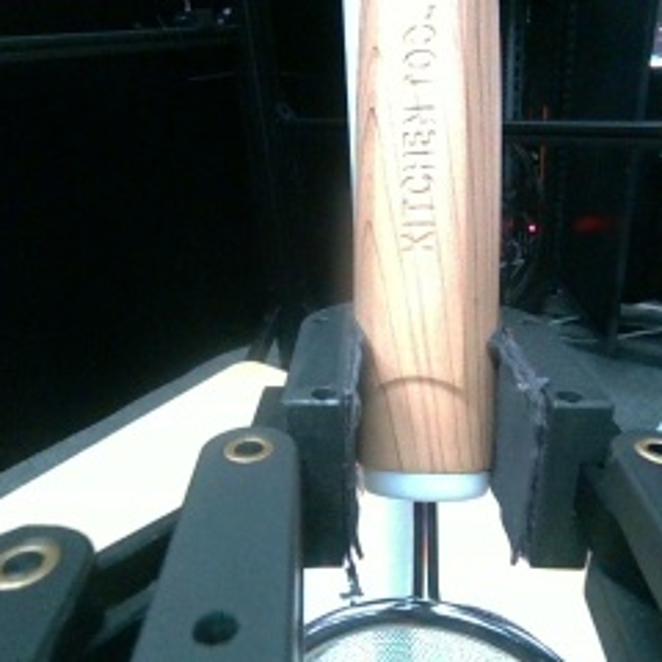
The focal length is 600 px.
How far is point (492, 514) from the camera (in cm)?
46.6
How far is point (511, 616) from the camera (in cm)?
38.3
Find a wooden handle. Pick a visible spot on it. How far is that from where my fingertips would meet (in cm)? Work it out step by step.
Where the fingertips would meet: at (407, 376), depth ≈ 11.2 cm
Wooden handle: at (428, 75), depth ≈ 9.2 cm
Ahead = object depth - fingertip depth = 9.2 - 11.2 = -2.0 cm
Right of the fingertips ≈ 0.2 cm
Down from the fingertips ≈ -4.8 cm
Distance = sqrt(ahead^2 + right^2 + down^2) = sqrt((-2.0)^2 + 0.2^2 + (-4.8)^2) = 5.2 cm
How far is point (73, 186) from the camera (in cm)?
119.4
